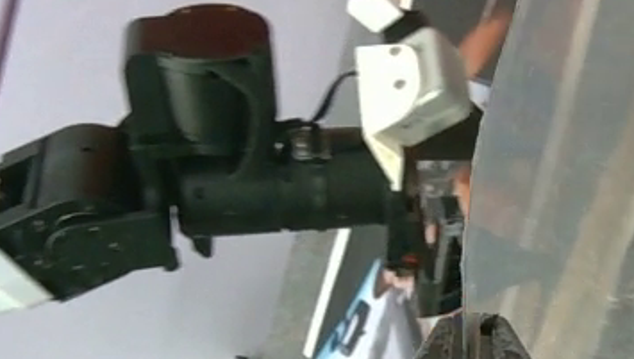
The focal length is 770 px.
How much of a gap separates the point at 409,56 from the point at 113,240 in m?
0.171

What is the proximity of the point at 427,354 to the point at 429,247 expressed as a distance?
305mm

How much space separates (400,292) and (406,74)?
302mm

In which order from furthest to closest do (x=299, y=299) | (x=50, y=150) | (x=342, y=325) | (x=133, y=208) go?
(x=299, y=299), (x=342, y=325), (x=50, y=150), (x=133, y=208)

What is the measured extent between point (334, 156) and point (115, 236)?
0.376ft

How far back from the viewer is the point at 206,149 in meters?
0.397

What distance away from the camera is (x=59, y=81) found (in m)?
0.878

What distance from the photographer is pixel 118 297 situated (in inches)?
36.38

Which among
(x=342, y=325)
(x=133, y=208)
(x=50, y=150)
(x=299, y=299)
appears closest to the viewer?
(x=133, y=208)

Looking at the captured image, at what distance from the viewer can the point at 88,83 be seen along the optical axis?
88.7 centimetres

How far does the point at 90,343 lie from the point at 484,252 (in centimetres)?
61.3

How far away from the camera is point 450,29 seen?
0.652 m

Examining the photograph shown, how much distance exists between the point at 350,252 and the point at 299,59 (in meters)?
0.307

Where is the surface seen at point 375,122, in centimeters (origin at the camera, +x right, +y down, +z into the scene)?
(2.8, -2.6, 35.6)

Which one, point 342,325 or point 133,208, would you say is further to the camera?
point 342,325

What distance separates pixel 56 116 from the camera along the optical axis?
88.0 centimetres

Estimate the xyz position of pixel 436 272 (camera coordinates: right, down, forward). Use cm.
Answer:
(6.4, 4.9, 40.6)

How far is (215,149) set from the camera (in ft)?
1.303

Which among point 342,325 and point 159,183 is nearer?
point 159,183

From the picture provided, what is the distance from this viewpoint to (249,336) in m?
0.979

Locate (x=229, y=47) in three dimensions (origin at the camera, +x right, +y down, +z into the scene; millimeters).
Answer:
(-37, -59, 372)

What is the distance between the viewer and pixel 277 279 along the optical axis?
3.217ft
